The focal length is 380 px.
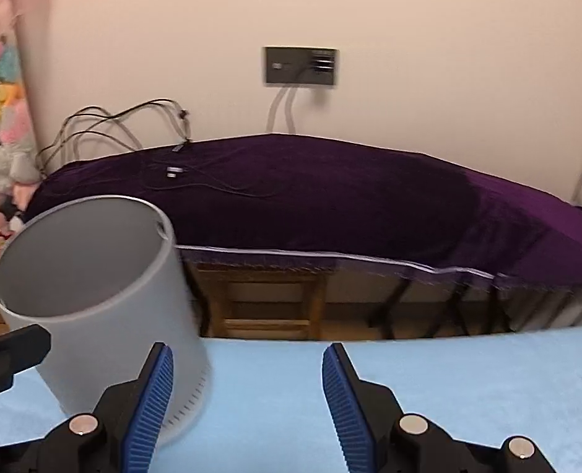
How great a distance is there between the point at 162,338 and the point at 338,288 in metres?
0.925

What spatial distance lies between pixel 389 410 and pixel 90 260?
20.54 inches

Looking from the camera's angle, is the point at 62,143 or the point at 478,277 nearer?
the point at 478,277

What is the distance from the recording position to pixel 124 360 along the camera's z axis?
345 mm

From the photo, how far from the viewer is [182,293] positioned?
42.3 cm

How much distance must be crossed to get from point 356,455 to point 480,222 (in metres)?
0.764

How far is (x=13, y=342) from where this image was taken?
103mm

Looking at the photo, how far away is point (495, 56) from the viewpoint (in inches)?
31.44

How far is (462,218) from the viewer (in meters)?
0.737

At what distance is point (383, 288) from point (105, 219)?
973mm

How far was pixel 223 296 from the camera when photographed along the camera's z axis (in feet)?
3.637

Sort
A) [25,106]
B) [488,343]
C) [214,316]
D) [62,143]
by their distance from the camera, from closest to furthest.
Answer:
[488,343]
[25,106]
[62,143]
[214,316]

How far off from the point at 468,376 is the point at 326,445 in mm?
281

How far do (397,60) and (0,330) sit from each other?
161.7 centimetres

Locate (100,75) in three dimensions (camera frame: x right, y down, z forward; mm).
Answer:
(-458, -408, 804)

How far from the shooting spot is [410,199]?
0.748m

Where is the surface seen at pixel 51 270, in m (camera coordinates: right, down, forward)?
(-0.332, 0.045, 0.456)

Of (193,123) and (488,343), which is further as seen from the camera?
(193,123)

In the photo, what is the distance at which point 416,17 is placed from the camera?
2.484 ft

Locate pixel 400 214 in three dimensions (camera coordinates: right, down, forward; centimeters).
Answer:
(21.9, -4.5, 74.1)

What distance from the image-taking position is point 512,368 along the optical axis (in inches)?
23.30

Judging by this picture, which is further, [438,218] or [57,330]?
[438,218]

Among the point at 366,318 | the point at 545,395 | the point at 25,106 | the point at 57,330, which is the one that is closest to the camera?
the point at 57,330
